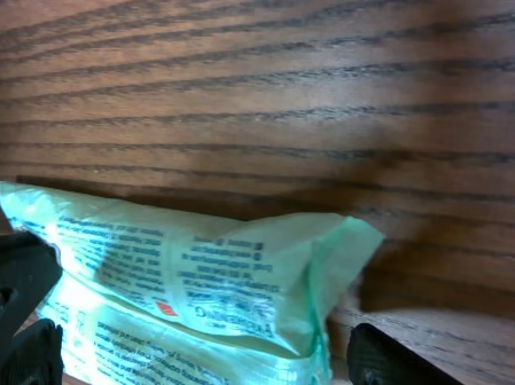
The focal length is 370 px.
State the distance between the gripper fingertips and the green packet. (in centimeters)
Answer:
1.4 centimeters
